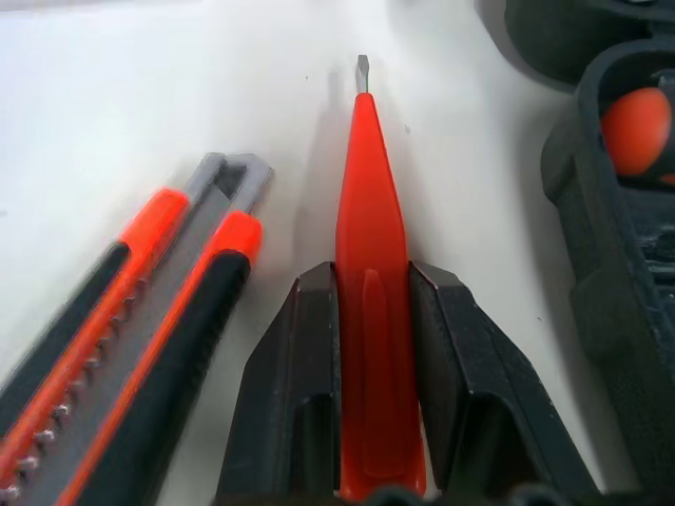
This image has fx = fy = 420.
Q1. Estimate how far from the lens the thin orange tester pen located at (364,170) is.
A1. About 10.4 centimetres from the camera.

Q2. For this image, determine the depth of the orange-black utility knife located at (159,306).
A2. Depth: 9.1 centimetres.

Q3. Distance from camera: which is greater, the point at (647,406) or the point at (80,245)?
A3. I think the point at (80,245).

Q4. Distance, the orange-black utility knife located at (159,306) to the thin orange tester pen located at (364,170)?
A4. Roughly 5.7 centimetres.

